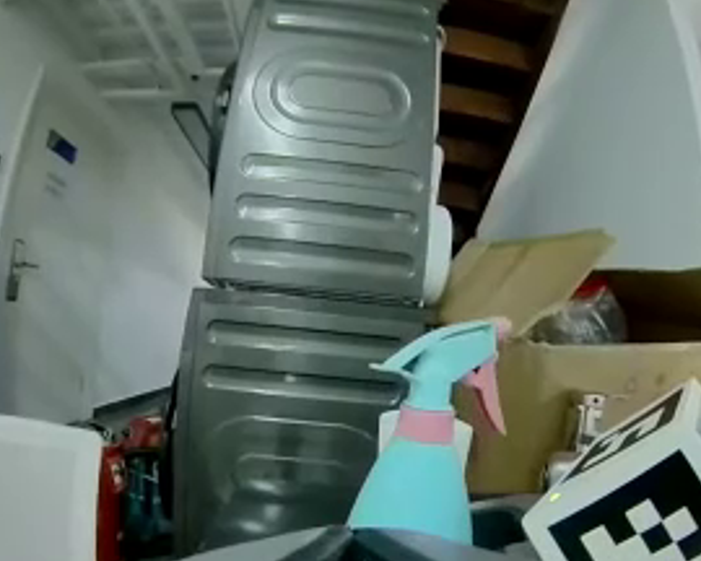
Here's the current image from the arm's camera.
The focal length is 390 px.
Let me know the depth of the surface at x=63, y=22. [metres] 1.81
Give the depth of the surface at x=453, y=149 relative to the camera. [metres] 2.03
Depth of the surface at x=517, y=128 from the viewer, in metres? 1.85
The surface at x=595, y=66 or the surface at x=123, y=115: which one is farther away from the camera? surface at x=123, y=115
dist the surface at x=123, y=115 to the surface at x=419, y=105, in metres? 2.73
Depth to the surface at x=419, y=105, please. [metres] 0.89
how far away is the surface at x=517, y=128 from the surface at x=608, y=294
[metres] 1.32
